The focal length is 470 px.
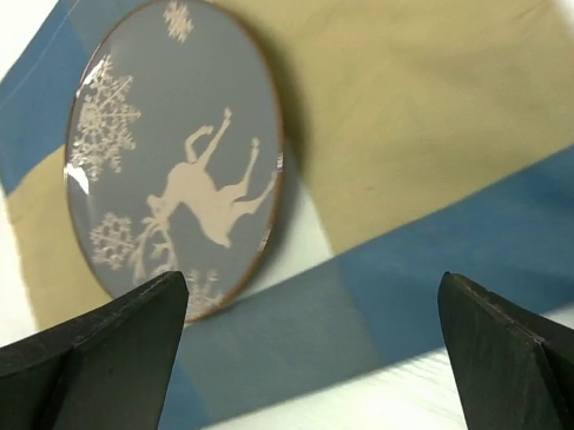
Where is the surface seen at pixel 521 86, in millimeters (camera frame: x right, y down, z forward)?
(103, -56, 198)

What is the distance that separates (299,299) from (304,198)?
0.058m

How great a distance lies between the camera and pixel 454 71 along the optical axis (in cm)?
21.5

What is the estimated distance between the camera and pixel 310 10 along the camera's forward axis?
0.260 metres

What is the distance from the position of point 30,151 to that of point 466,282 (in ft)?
1.415

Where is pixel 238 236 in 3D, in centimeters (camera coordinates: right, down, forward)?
(-2.9, 1.3, 28.4)

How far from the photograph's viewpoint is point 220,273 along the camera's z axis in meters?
0.291

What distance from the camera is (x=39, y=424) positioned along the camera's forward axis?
0.074m

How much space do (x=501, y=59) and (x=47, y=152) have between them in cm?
37.9

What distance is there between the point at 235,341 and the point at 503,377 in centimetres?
21.7

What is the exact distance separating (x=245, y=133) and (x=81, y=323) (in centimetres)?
19.4

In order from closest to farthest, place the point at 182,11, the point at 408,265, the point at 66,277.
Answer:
the point at 408,265 → the point at 182,11 → the point at 66,277

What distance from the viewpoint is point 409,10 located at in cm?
22.7

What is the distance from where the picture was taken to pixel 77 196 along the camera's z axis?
373 mm

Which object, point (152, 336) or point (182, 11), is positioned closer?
point (152, 336)

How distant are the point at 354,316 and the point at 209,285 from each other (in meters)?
0.099

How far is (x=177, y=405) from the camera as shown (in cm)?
32.5

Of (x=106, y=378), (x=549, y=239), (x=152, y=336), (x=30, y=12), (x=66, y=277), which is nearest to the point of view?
(x=106, y=378)

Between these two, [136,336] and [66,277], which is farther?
[66,277]

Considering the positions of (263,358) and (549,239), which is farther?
(263,358)

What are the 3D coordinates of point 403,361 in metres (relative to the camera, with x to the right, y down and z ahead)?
(0.059, 0.074, 0.232)

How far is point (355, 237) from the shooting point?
24.5 cm

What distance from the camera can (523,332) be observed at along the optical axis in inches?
3.48
